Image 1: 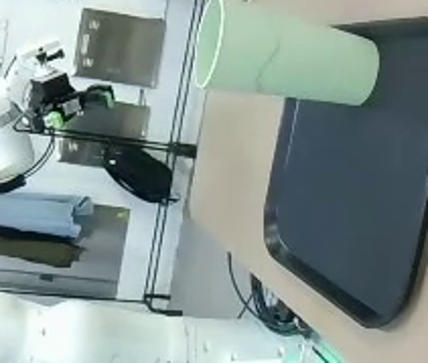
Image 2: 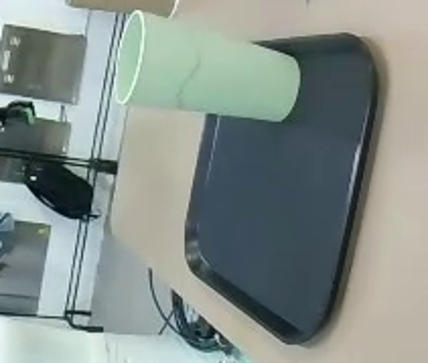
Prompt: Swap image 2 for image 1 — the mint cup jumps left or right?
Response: Right.

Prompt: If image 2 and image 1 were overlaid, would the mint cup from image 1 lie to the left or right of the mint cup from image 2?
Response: Right.

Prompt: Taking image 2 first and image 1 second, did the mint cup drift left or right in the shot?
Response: Right.

